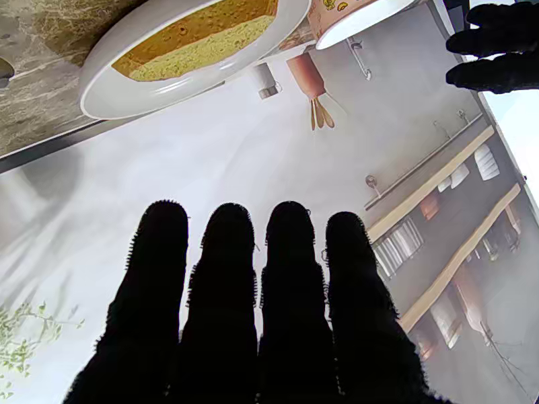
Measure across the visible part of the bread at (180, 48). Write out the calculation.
Actual size ~ 15.7 cm
Opposite edges: (125, 75), (277, 3)
Size in the image = sqrt((277 - 125)**2 + (75 - 3)**2) = 168 px
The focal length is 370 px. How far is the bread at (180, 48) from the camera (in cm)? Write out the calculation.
Depth = focal length * actual size / size in the image = 370 * 15.7 / 168 = 34.6 cm
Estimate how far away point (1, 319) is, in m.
0.50
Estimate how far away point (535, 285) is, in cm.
118.6
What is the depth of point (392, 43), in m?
1.04
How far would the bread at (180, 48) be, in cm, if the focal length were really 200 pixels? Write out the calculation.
Depth = focal length * actual size / size in the image = 200 * 15.7 / 168 = 18.7 cm
